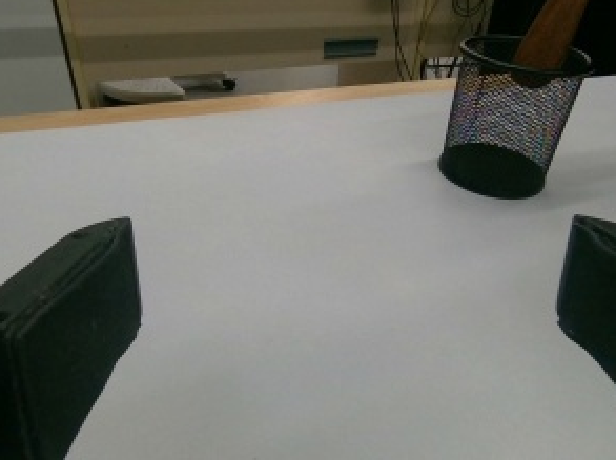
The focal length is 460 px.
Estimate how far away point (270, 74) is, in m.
2.074
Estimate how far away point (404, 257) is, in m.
0.274
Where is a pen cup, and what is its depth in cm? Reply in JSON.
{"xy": [514, 99], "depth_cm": 30.1}
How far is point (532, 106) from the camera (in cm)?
30.0
